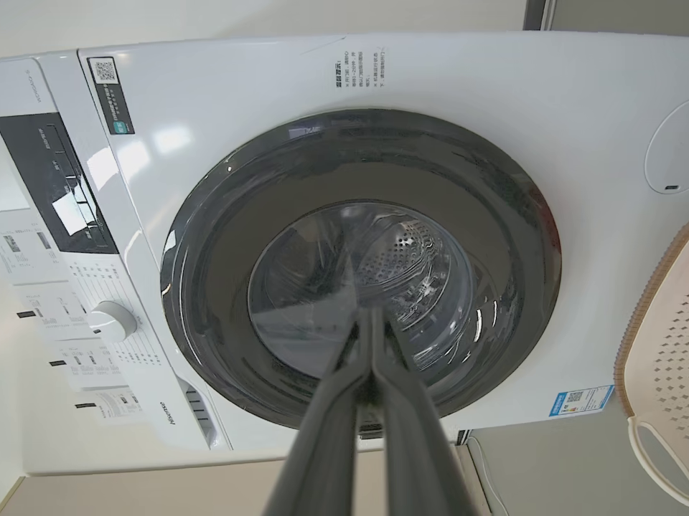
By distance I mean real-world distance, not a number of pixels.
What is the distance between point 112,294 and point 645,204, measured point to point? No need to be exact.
About 73 cm.

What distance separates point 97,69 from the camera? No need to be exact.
About 42 cm.

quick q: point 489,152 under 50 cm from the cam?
Yes.

